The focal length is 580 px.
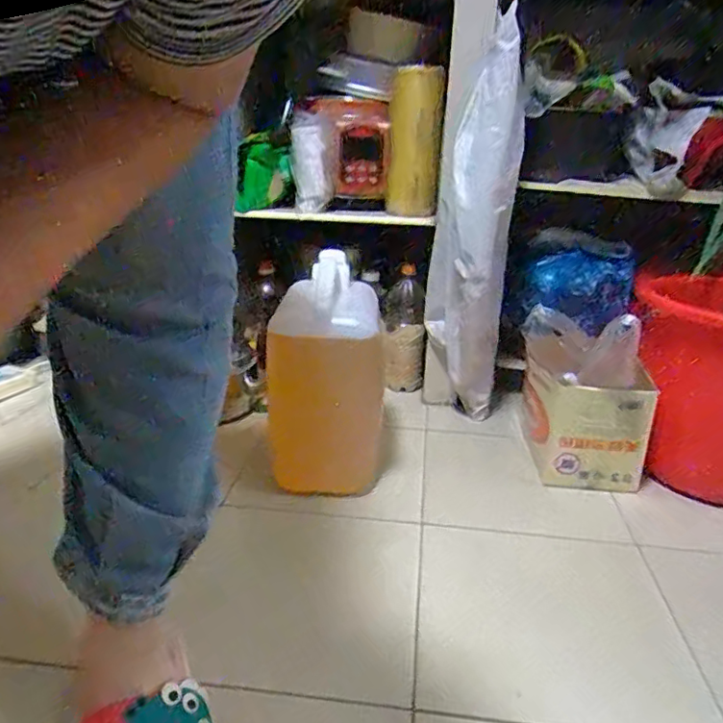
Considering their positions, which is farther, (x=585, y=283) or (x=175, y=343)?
(x=585, y=283)

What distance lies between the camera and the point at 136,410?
441 mm

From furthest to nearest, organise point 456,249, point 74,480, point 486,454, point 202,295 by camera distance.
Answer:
1. point 486,454
2. point 456,249
3. point 74,480
4. point 202,295

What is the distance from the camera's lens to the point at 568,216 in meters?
1.110

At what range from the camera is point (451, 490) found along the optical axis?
115.0cm

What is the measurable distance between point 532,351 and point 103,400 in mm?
744

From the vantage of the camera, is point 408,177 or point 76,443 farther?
point 408,177

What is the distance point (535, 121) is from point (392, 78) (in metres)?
0.293

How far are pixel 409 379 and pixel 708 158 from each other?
0.704 m

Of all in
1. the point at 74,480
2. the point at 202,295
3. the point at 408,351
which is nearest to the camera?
the point at 202,295

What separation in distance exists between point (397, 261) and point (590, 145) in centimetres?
42.7

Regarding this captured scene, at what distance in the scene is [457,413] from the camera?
116.1 cm

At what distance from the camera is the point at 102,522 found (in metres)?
0.458

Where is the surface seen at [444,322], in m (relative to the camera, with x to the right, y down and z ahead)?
(0.158, -0.074, 1.090)

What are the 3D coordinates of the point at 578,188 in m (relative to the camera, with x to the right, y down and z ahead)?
(0.410, -0.326, 1.089)

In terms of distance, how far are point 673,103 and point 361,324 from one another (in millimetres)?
694

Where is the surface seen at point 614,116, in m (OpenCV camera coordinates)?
(0.489, -0.472, 1.114)

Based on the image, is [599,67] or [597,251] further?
[599,67]

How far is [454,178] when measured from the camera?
3.242 ft

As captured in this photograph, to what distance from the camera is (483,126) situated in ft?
3.096

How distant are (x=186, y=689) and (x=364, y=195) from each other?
93.0cm

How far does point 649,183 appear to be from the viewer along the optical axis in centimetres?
106.8

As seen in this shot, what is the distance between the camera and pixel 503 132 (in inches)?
36.09
